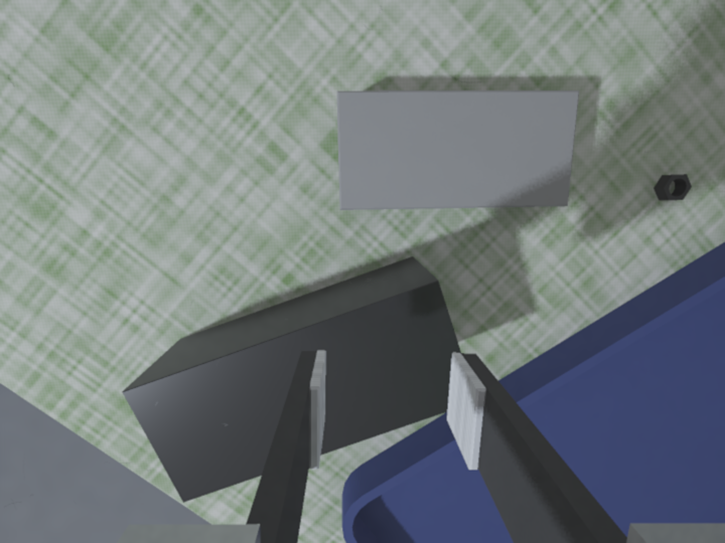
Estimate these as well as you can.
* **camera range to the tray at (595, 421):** 0.22 m
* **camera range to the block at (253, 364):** 0.15 m
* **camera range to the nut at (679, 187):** 0.19 m
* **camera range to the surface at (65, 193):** 0.18 m
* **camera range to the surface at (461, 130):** 0.16 m
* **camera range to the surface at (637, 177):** 0.19 m
